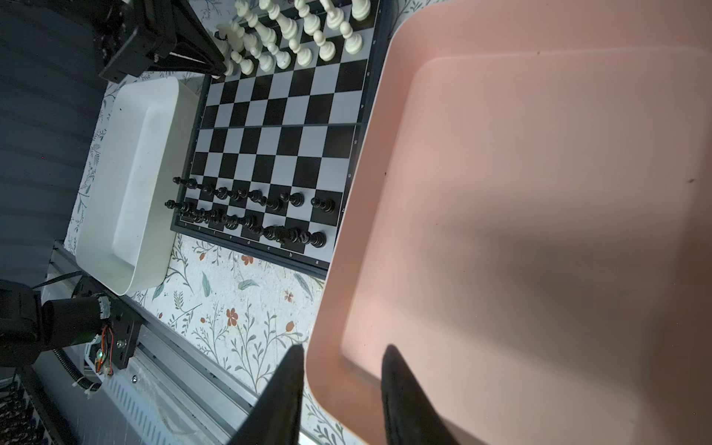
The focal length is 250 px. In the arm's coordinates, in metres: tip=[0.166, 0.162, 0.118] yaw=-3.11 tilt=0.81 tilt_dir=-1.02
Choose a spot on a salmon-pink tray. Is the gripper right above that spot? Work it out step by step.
Salmon-pink tray: pixel (540, 193)
Going straight down, the gripper lands at: (407, 316)
Error right in the image ≈ 0.090 m
Error up in the image ≈ 0.076 m
Image right, in the arm's axes = (cos(yaw), sin(yaw)) = (cos(-3.11), sin(-3.11)) = (-1.000, -0.032)
Image up, in the arm's axes = (-sin(yaw), cos(yaw)) = (0.032, -1.000)
Move = error right × image right + error up × image up = 0.090 × (-1.000, -0.032) + 0.076 × (0.032, -1.000) = (-0.088, -0.079) m
New position = tip + move = (0.166, 0.162) + (-0.088, -0.079) = (0.078, 0.083) m
Distance to move = √((-0.088)² + (-0.079)²) = 0.118 m
Lined up (within 0.02 m)? 0.118 ≥ 0.02, so no
